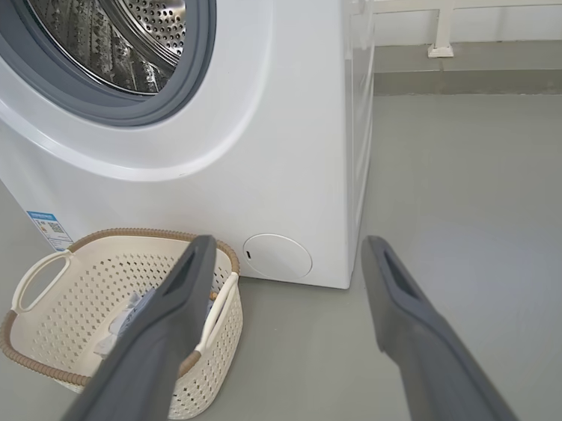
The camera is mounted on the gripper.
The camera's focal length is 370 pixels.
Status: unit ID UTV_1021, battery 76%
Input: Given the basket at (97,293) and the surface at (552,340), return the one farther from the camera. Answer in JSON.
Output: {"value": "basket at (97,293)"}
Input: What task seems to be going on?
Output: Doing laundry
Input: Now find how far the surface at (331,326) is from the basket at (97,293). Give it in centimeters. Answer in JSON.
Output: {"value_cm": 36}
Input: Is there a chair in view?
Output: No, there is no chair in view.
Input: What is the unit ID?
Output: UTV_1021
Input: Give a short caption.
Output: Gripper near a laundry basket and washing machine
